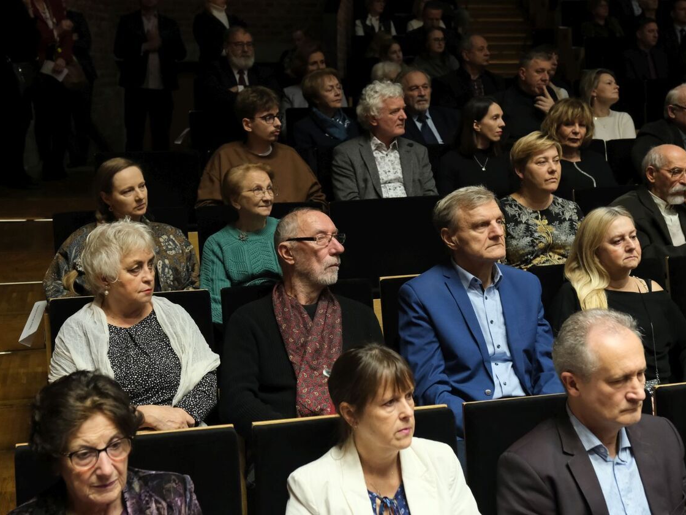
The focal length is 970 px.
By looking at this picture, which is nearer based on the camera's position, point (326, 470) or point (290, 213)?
point (326, 470)

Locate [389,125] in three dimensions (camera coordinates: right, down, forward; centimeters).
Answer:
(19, -54, 399)

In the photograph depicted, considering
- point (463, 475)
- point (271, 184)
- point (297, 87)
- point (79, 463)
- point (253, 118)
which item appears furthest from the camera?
point (297, 87)

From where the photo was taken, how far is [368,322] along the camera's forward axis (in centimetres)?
251

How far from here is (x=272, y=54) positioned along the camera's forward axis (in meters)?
8.51

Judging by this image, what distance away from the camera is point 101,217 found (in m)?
3.01

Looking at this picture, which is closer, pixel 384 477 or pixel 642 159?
pixel 384 477

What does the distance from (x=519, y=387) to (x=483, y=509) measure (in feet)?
1.73

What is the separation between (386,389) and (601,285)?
1.09 m

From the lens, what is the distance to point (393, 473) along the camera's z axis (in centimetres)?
186

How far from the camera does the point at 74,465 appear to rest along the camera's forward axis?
5.41 ft

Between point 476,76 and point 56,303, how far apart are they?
11.7ft

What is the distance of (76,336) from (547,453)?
3.80ft

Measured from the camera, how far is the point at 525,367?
99.0 inches

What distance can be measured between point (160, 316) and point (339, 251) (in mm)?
497

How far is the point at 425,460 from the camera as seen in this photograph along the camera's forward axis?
187 cm

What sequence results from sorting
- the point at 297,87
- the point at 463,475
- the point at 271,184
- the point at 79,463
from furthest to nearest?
the point at 297,87 → the point at 271,184 → the point at 463,475 → the point at 79,463

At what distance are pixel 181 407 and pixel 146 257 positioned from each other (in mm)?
382

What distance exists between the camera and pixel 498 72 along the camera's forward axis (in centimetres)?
799

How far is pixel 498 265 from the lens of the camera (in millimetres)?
2631

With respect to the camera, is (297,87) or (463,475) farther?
(297,87)

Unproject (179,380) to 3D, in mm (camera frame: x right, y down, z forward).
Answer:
(-408, 307, 2426)

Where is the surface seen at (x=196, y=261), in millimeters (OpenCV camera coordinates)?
(-460, 12, 3045)
